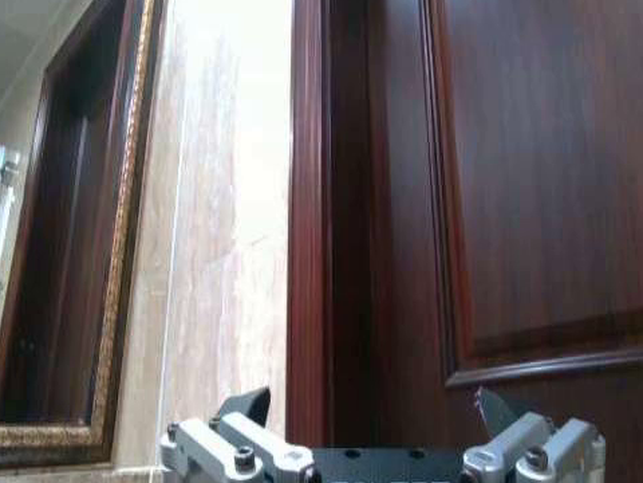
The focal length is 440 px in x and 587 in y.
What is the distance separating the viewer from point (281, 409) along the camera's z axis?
61.7 cm

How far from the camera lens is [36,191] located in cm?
174.1

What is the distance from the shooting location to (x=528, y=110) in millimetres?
570

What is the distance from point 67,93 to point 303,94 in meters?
1.555

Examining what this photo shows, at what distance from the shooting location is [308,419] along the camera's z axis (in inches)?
21.78

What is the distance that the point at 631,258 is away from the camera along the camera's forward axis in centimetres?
45.3

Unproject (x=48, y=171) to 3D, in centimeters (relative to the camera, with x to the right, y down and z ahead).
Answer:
(-106.6, -20.6, 179.5)

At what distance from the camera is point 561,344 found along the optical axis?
1.584ft

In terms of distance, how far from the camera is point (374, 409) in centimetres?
60.8

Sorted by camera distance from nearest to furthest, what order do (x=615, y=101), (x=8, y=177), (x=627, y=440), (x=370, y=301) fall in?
(x=627, y=440) < (x=615, y=101) < (x=370, y=301) < (x=8, y=177)

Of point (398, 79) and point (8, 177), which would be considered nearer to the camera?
point (398, 79)

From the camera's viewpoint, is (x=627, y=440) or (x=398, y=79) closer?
(x=627, y=440)

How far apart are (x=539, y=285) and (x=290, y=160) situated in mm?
382

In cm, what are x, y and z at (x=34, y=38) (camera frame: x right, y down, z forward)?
(-124.0, -65.9, 199.6)

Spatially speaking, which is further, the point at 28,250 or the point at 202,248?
the point at 28,250

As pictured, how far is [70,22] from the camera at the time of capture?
5.952 feet

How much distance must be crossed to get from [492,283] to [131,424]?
2.168ft

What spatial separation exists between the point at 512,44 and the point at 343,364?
412 mm

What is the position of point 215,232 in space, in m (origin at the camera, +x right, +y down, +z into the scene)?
(-0.203, -0.012, 0.858)

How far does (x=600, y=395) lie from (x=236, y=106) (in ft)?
2.395

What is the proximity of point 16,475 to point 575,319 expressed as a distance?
79.6 centimetres

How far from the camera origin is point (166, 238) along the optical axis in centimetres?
95.2

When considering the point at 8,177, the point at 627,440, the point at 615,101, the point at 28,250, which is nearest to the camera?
the point at 627,440
